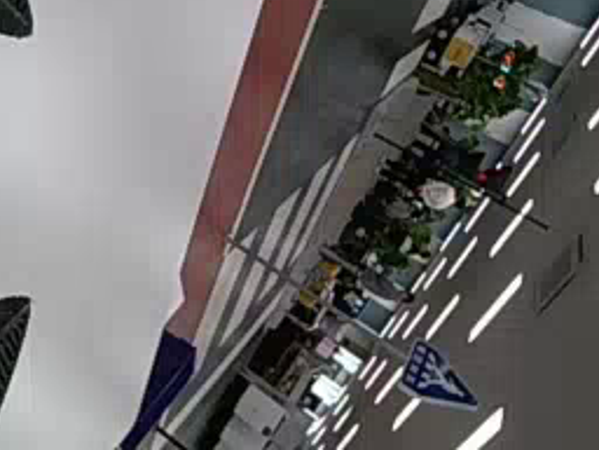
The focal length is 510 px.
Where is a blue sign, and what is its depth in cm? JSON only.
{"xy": [431, 383], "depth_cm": 318.0}
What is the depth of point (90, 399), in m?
0.69
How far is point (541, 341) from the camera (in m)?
4.84
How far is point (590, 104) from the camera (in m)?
8.15
